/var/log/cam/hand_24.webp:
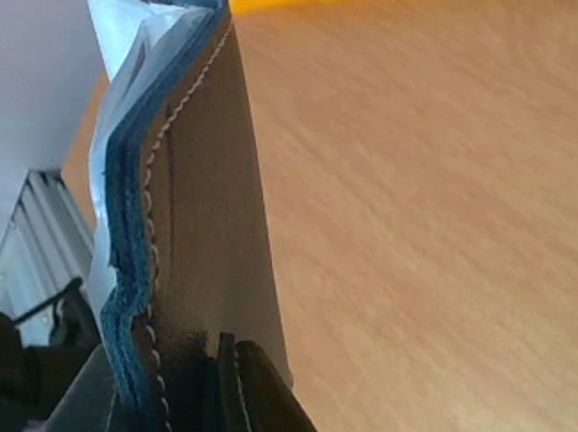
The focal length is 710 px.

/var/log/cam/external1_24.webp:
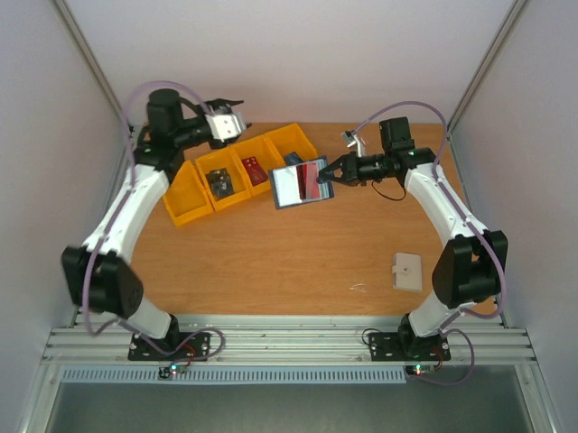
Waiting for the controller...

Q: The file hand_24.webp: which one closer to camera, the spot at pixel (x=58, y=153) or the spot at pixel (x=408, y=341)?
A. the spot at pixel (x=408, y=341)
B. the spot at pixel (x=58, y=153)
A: A
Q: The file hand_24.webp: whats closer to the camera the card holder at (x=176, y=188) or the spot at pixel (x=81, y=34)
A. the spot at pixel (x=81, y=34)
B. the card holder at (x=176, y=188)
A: B
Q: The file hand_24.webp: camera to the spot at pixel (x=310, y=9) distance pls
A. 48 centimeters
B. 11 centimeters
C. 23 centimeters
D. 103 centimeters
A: A
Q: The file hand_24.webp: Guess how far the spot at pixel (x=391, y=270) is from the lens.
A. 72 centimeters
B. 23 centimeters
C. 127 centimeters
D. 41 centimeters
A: D
